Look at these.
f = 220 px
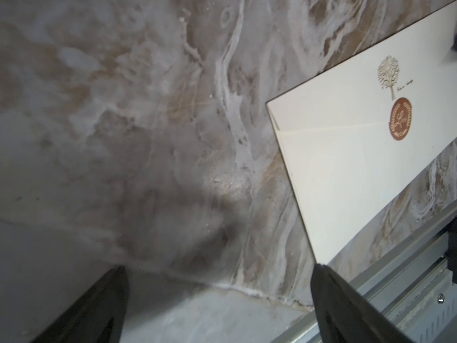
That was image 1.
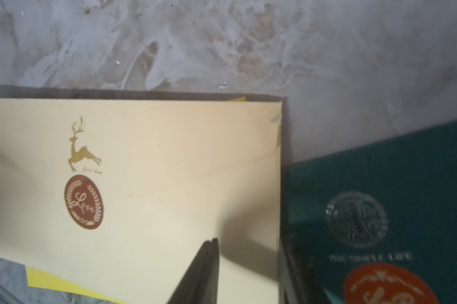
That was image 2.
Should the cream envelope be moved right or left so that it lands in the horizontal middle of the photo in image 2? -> right
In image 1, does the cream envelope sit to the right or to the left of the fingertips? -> right
